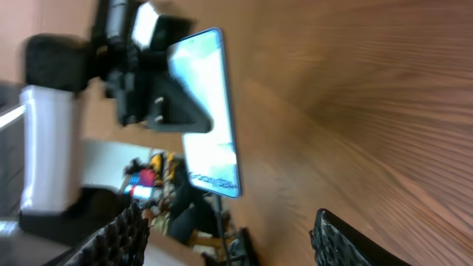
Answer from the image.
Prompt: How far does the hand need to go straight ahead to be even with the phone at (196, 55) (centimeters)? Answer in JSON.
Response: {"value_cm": 16}

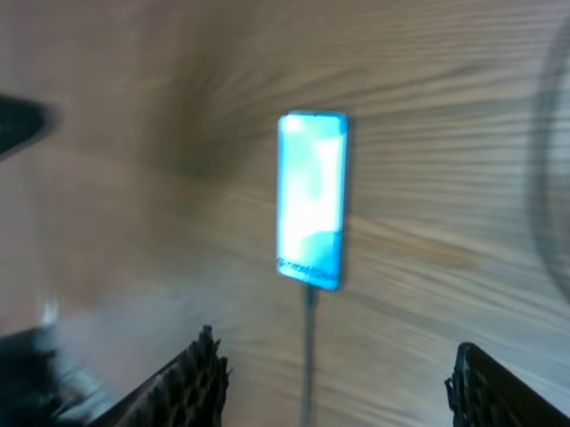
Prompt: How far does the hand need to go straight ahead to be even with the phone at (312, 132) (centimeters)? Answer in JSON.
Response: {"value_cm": 28}

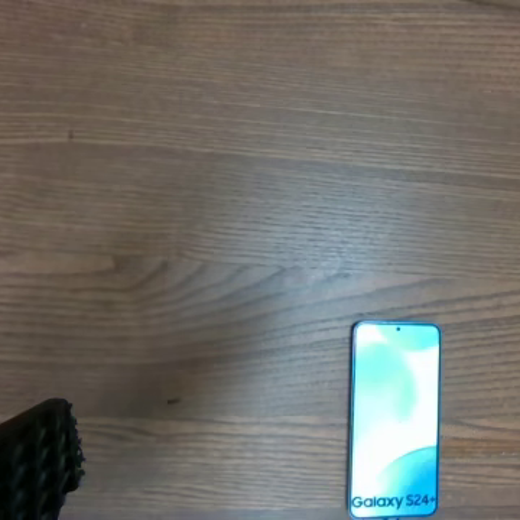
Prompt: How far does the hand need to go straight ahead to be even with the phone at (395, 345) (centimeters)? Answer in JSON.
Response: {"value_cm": 24}

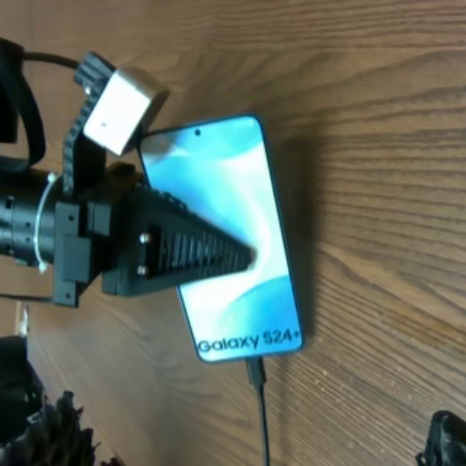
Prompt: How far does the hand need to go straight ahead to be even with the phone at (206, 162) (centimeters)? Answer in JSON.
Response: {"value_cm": 20}

